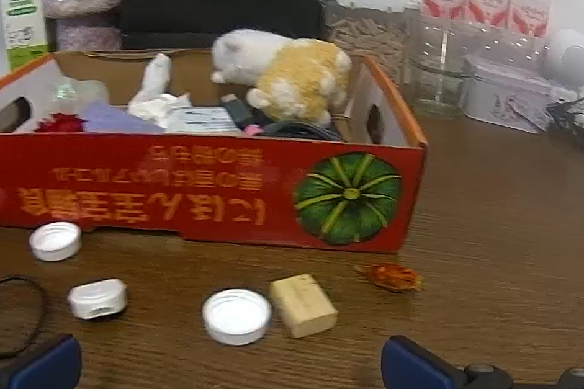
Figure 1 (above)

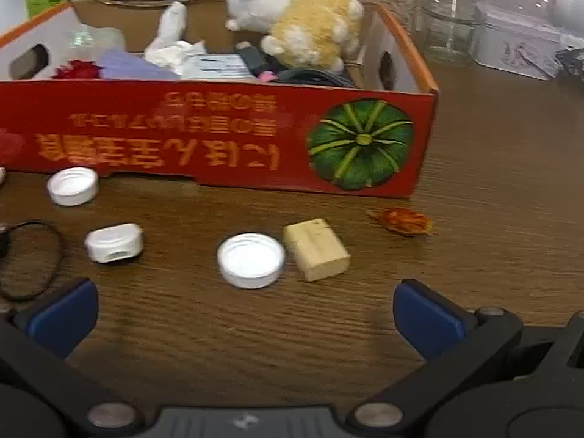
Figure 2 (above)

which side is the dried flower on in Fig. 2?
right
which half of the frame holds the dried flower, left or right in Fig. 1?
right
